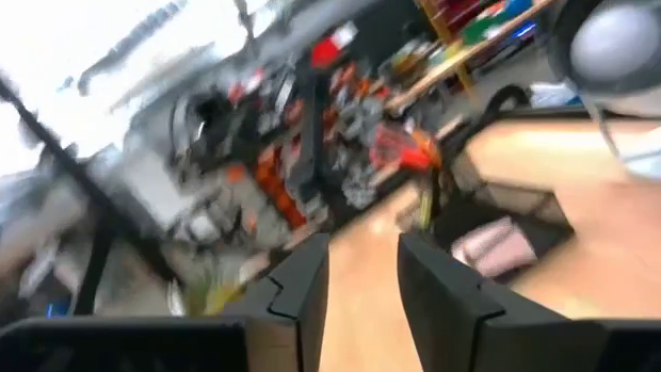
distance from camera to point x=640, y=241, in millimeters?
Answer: 285 mm
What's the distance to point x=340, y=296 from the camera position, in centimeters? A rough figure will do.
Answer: 49 cm
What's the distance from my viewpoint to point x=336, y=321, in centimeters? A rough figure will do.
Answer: 45 cm
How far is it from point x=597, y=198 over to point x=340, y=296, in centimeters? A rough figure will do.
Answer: 33 cm
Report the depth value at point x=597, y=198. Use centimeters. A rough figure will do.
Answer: 36 cm
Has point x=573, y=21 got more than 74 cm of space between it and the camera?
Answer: No
